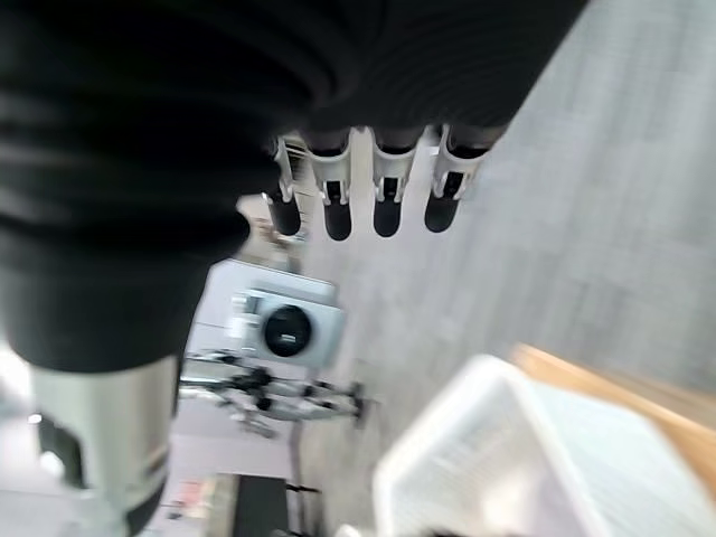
What depth would a depth sensor at the camera report for the surface at 163,309, in cm? Roughly is fine. Tell me briefly.

The depth of the surface at 163,309 is 7 cm.

What depth would a depth sensor at the camera report for the surface at 528,271, in cm? Roughly is fine. Tell me briefly.

The depth of the surface at 528,271 is 85 cm.

What depth would a depth sensor at the camera report for the surface at 196,217, in cm? Roughly is fine. Tell me briefly.

The depth of the surface at 196,217 is 6 cm.

What depth would a depth sensor at the camera report for the surface at 476,245, in cm? Roughly is fine. Tell me briefly.

The depth of the surface at 476,245 is 105 cm.

What depth would a depth sensor at the camera report for the surface at 492,220, in cm? Roughly is fine. Tell me briefly.

The depth of the surface at 492,220 is 100 cm.

